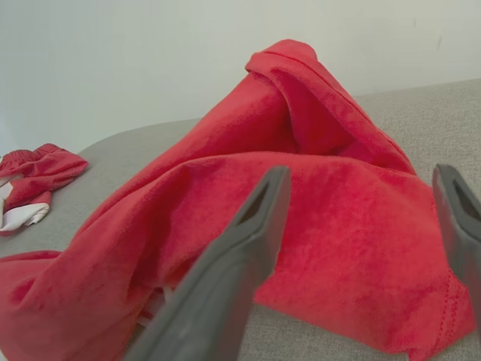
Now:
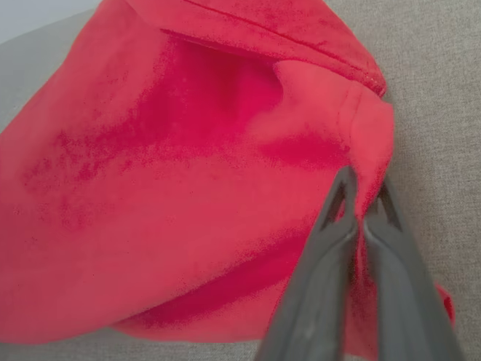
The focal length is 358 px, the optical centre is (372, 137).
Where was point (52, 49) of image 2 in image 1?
hidden
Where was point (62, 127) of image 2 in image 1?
hidden
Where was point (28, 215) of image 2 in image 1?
hidden
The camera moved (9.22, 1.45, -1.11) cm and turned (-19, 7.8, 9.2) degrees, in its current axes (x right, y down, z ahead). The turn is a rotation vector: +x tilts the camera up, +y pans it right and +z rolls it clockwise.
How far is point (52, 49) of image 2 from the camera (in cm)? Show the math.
Same point in image 1: hidden, so can't triangulate
Estimated depth: about 37.8 cm
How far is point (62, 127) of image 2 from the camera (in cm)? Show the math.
Same point in image 1: hidden, so can't triangulate
Estimated depth: about 21.1 cm
